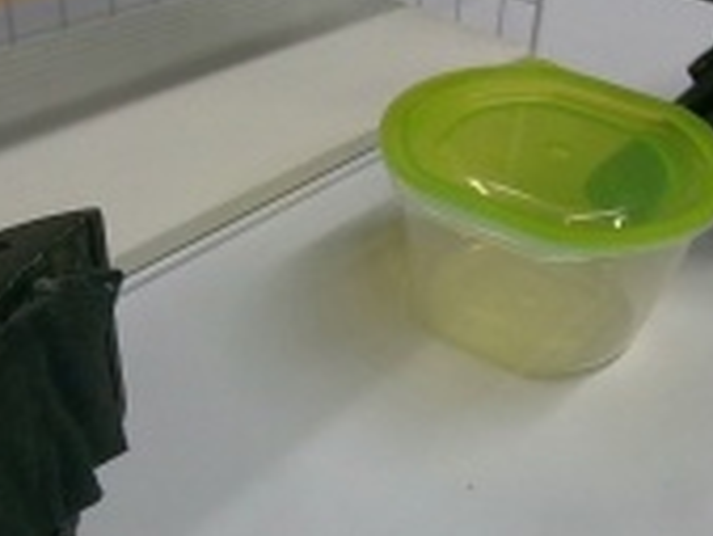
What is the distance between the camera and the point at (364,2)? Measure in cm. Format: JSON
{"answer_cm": 47.5}
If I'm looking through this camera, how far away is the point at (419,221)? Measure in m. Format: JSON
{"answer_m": 0.260}
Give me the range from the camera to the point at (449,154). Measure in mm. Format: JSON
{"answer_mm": 291}
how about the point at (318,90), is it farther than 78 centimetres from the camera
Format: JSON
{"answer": false}
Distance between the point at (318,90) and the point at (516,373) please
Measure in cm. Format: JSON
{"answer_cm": 17.0}
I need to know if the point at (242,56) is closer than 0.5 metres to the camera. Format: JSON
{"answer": true}
